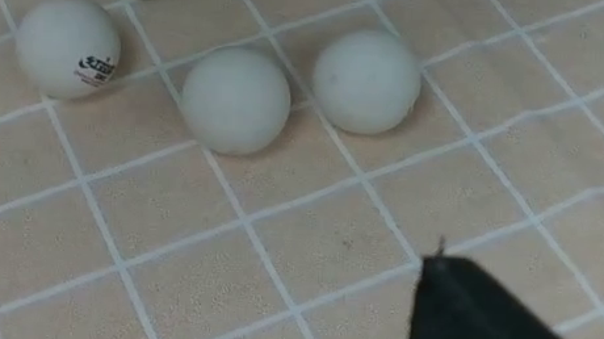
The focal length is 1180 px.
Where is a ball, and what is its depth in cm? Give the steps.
Location: (67, 32)
Edges: (44, 0), (90, 92)
Size in the image = sqrt((90 - 44)**2 + (92 - 0)**2) = 103 px
True size ~ 3.9 cm
Depth = focal length * true size / size in the image = 1180 * 3.9 / 103 = 44.7 cm
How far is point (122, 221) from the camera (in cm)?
42.9
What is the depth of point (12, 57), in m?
0.48
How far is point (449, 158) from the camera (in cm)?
44.7
